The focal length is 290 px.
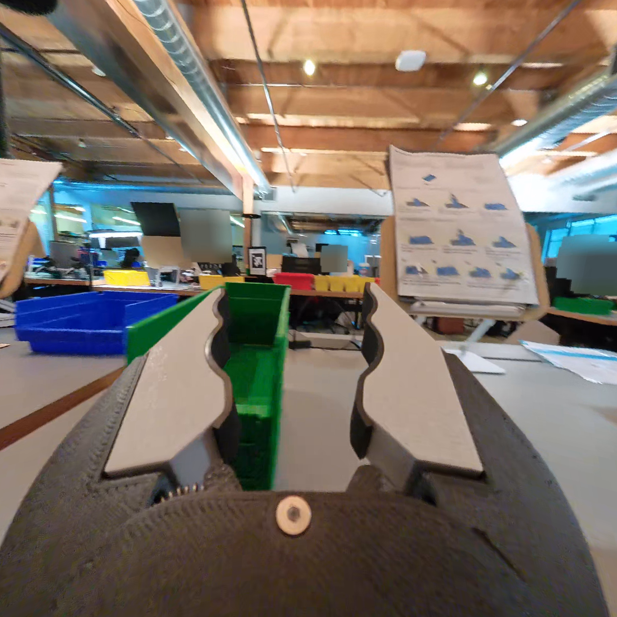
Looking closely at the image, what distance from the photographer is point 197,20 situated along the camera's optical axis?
9.807ft

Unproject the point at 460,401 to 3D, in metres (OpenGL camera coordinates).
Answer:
(0.040, -0.025, -0.077)

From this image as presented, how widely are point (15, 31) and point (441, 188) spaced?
481.2 cm

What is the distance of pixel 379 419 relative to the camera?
7.1cm

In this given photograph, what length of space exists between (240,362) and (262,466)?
21.6 centimetres

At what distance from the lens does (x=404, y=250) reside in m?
0.641

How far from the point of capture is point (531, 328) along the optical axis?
261.8 cm

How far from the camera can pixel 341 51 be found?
10.045 feet

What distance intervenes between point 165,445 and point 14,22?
5044 mm

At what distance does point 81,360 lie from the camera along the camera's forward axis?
1.743 ft

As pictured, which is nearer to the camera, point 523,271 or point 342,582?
point 342,582

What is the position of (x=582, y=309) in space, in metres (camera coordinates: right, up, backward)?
(2.121, -0.017, -2.327)

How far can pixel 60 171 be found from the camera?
850mm

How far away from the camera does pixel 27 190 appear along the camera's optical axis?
2.629ft

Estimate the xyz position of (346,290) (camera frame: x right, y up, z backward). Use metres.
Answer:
(0.254, 0.116, -2.026)

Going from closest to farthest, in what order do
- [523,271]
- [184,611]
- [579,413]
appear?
[184,611] → [579,413] → [523,271]

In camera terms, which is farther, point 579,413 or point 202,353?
point 579,413

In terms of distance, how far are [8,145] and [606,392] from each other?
6.401ft

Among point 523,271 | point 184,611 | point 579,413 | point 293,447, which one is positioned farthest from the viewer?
point 523,271

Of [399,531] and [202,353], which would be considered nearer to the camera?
[399,531]

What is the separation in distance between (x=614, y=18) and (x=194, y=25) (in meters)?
4.084

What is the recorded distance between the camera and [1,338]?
63.6 centimetres
